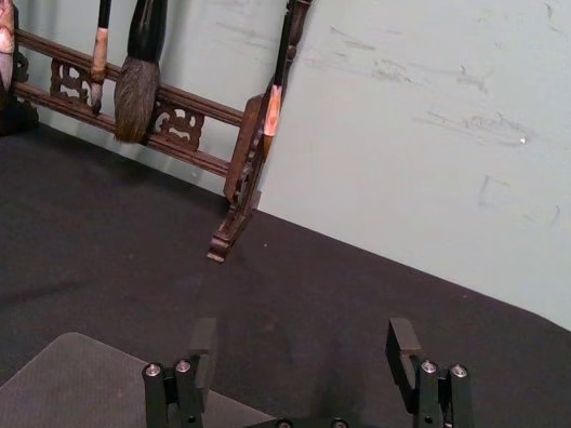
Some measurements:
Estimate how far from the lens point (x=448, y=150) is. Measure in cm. Close to 35.2 centimetres.
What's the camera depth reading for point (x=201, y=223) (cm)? Roughly 37.2 centimetres from the viewpoint.
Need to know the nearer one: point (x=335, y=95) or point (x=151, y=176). That's point (x=335, y=95).
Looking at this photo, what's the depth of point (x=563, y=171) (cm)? 33.7 centimetres or so.
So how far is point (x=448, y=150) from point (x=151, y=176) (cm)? 27.3 centimetres
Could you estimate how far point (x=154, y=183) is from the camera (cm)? That's 40.6 centimetres.
